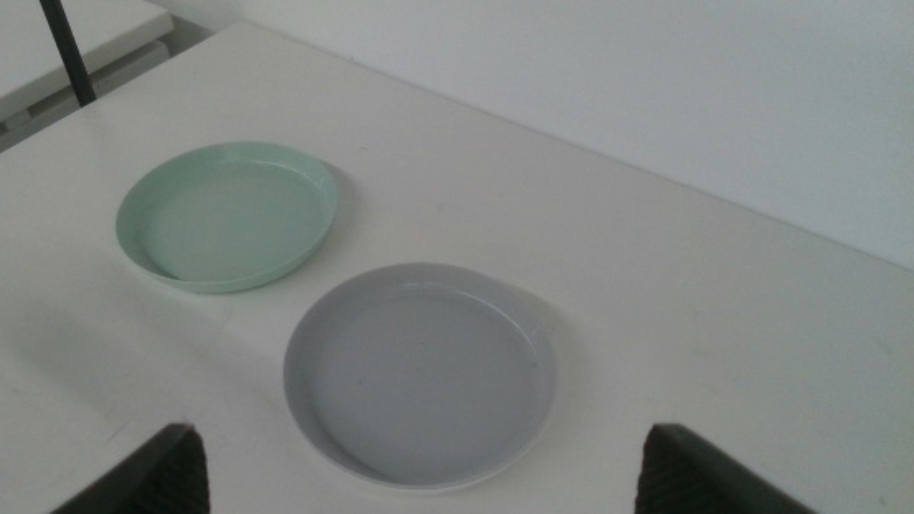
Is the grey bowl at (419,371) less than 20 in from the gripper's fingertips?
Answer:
Yes
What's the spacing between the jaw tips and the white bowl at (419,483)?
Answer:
The gap is 35.9 cm.
